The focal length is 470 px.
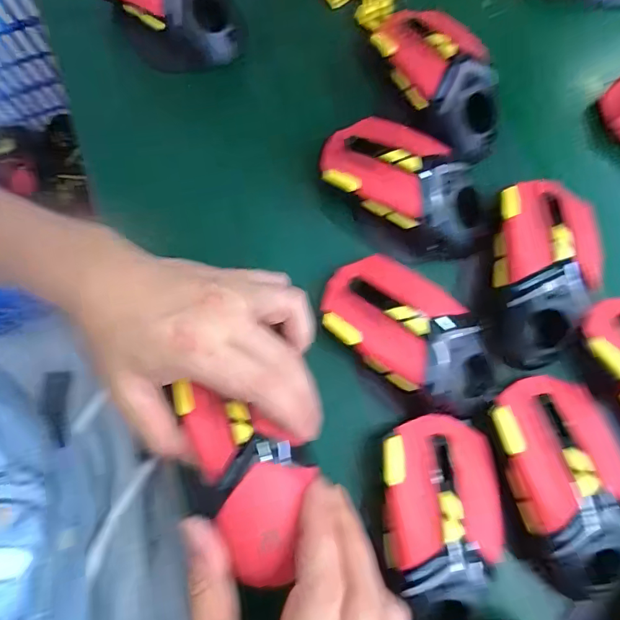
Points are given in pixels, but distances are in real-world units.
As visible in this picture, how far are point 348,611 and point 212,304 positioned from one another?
162 millimetres

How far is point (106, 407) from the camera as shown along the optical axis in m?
0.402

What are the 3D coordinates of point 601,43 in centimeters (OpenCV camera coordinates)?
(22.2, -20.5, 36.0)

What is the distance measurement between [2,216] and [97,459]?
21.6 cm

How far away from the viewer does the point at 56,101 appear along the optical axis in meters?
0.790

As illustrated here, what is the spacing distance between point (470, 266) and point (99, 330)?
239mm

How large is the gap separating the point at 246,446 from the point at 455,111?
0.247 meters

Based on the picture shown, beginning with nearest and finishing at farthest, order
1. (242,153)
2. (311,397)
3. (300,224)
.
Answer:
(311,397)
(242,153)
(300,224)

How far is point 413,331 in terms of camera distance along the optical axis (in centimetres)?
27.7

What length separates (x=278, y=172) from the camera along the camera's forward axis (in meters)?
0.440

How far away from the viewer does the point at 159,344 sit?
24.7cm

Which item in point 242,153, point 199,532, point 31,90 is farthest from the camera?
point 31,90

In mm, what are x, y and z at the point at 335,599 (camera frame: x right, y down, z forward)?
(10, 126, 213)

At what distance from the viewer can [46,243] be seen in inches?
10.54

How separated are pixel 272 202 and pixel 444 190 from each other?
0.216m

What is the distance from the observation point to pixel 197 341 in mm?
247

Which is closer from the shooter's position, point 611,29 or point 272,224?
point 611,29

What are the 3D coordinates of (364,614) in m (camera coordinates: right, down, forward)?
(0.024, 0.136, 0.220)

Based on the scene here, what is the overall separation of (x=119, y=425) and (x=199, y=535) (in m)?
0.195

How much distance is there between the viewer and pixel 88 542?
348 mm

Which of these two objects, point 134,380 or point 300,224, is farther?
point 300,224

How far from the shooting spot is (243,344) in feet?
0.854

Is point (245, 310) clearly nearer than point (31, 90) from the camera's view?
Yes
